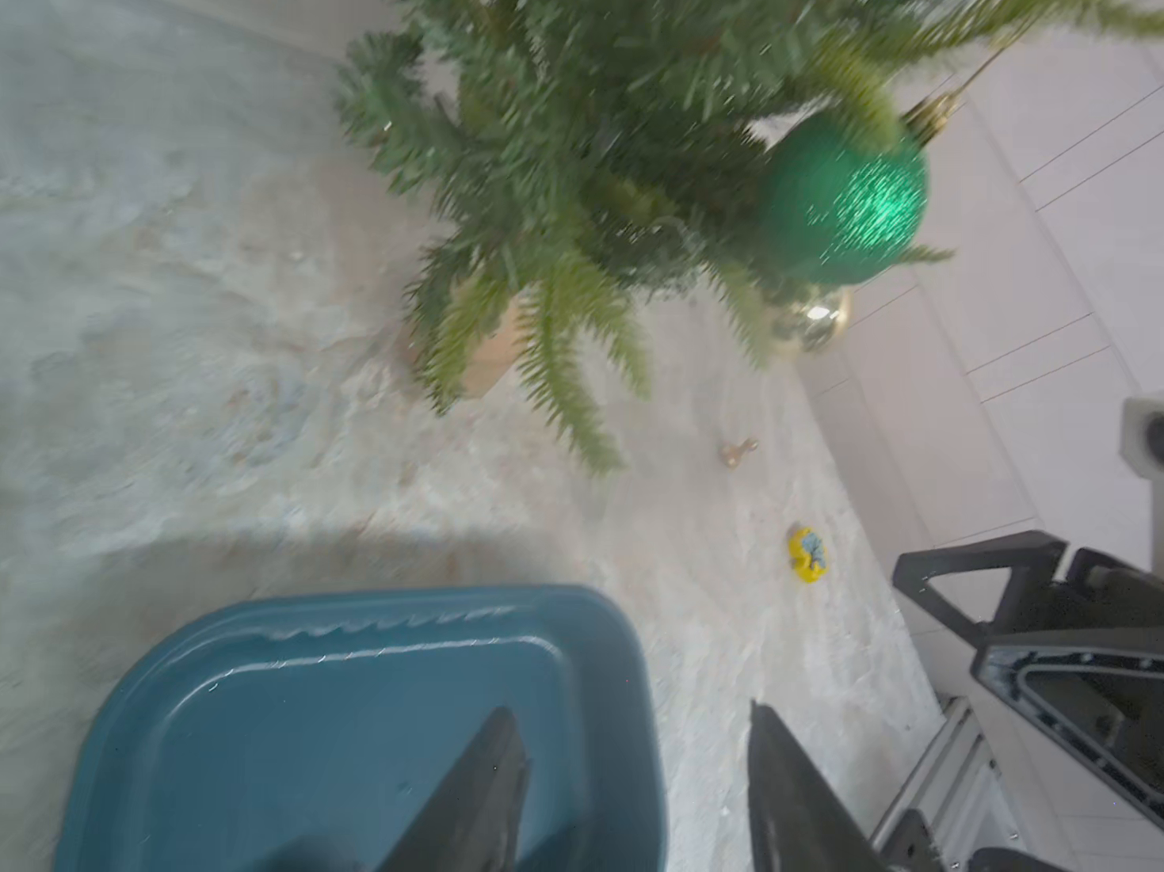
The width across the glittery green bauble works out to 5 cm.
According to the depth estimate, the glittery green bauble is 17 cm from the camera.
